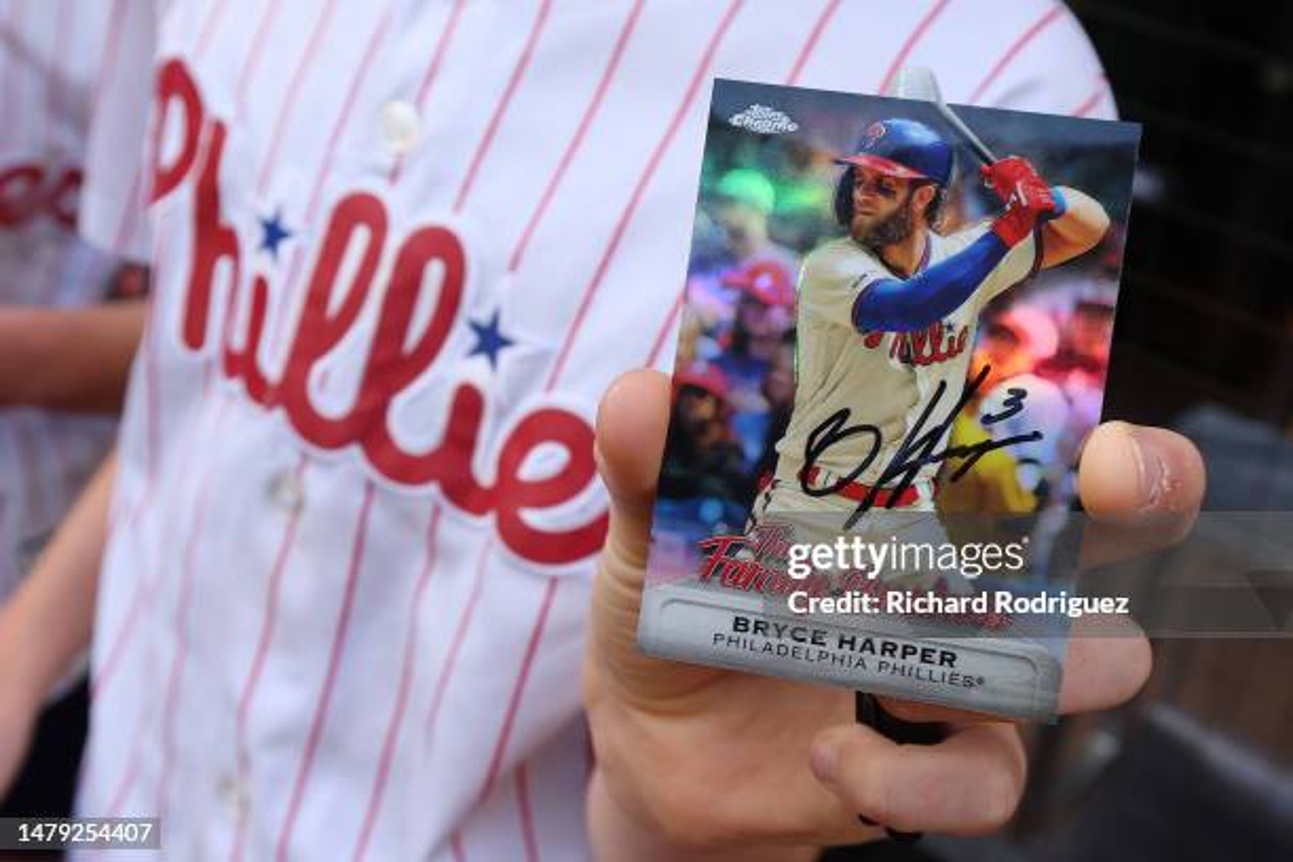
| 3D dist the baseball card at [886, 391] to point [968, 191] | 32 mm. |
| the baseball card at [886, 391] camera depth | 305 mm. |
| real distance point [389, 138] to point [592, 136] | 50 mm. |
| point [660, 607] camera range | 310 mm. |
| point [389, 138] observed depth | 435 mm. |
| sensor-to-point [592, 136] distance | 412 mm. |
